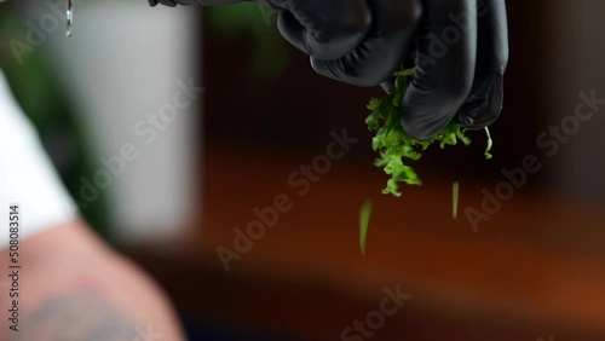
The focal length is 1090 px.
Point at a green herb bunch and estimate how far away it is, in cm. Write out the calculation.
Pixel: (401, 140)
Opposite edges: (395, 74), (421, 184)
Span in pixels = sqrt((421 - 395)**2 + (184 - 74)**2) = 113 px
Physical span ~ 3.2 cm
Distance from the camera = focal length * physical span / span in pixels = 1090 * 3.2 / 113 = 30.9 cm
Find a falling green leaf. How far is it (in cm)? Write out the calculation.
Pixel: (364, 224)
Opposite edges: (362, 254), (367, 200)
Span in pixels = sqrt((367 - 362)**2 + (254 - 200)**2) = 54 px
Physical span ~ 2.0 cm
Distance from the camera = focal length * physical span / span in pixels = 1090 * 2.0 / 54 = 40.4 cm
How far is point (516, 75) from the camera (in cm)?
53.9
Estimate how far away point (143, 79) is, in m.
0.53
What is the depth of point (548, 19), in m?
0.53
